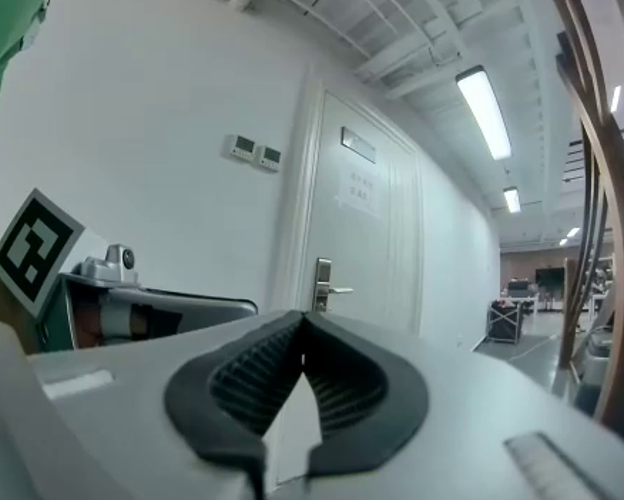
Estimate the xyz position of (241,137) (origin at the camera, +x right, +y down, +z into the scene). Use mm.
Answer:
(-248, -385, 656)

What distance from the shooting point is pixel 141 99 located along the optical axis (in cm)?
44.7

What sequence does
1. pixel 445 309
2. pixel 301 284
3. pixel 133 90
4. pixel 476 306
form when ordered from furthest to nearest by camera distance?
pixel 476 306 > pixel 445 309 > pixel 301 284 > pixel 133 90

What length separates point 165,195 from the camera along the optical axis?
53.6cm

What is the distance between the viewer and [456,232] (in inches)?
75.85

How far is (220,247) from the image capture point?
2.116 feet

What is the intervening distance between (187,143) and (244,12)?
2.515ft

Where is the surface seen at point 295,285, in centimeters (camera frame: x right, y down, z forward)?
(-6.0, 13.3, 80.7)

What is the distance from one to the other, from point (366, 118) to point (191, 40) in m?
0.985

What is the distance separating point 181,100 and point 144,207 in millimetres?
371

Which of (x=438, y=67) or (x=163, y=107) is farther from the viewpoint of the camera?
(x=438, y=67)

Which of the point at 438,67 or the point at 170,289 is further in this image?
the point at 438,67

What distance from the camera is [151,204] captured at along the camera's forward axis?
1.686 feet

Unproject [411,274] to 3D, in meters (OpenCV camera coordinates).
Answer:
(0.631, 0.169, 1.337)

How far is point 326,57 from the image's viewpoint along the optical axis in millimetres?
899

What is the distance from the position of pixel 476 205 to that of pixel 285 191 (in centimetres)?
306.8

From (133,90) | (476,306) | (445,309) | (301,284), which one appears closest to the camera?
(133,90)

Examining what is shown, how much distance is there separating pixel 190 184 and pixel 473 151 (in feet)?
8.743

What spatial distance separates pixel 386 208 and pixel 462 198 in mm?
1649

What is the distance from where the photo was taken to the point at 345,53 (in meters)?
0.997

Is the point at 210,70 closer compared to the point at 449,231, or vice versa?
the point at 210,70

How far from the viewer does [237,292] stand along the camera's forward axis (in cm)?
68.3

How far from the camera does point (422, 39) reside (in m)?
0.705
